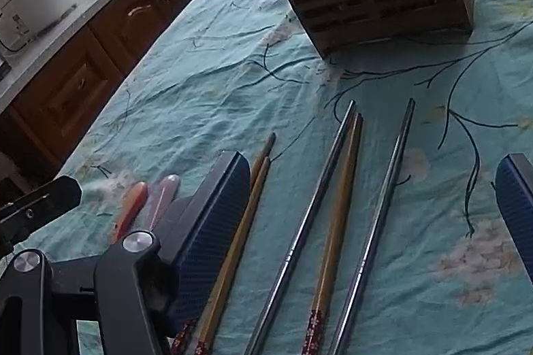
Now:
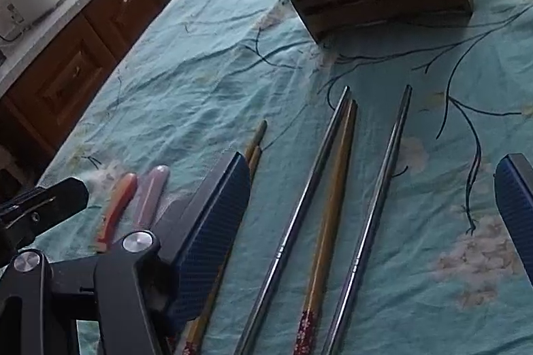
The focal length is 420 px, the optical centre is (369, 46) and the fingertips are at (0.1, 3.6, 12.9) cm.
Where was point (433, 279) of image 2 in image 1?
[435, 279]
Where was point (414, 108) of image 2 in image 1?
[416, 120]
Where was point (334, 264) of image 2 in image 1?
[341, 266]
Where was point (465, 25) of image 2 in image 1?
[465, 42]
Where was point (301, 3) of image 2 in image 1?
[308, 21]
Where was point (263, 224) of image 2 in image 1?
[273, 230]
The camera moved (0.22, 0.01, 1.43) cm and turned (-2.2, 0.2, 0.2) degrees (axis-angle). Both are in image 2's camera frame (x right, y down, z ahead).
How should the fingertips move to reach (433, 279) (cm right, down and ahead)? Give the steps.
Match in image 1: (435, 279)
Lens distortion: too large to triangulate
Estimated depth ≈ 15.2 cm
Right of the camera ≈ 2.7 cm
Down from the camera ≈ 9.6 cm
From the fingertips = (right, down, depth) - fingertips = (2.7, 9.6, 15.2) - (0.1, 3.6, 12.9) = (2.6, 6.0, 2.3) cm
Between the fingers? no
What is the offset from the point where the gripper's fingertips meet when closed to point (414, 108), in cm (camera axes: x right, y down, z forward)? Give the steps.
Match in image 1: (416, 120)
Lens distortion: small
With the camera's turn undone = (416, 120) rotated by (2.2, -0.2, -0.2) degrees = (414, 103)
Shift in y = 103 - 108 = -5 px, too small to triangulate
Estimated depth ≈ 23.9 cm
Right of the camera = (x - centre x) · depth / focal length = (414 - 369) · 23.9 / 420 = 2.6 cm
Down from the camera = (y - centre y) · depth / focal length = (108 - 46) · 23.9 / 420 = 3.5 cm
From the fingertips = (right, down, depth) - fingertips = (2.6, 3.5, 23.9) - (0.1, 3.6, 12.9) = (2.5, -0.1, 11.0) cm
Between the fingers? no
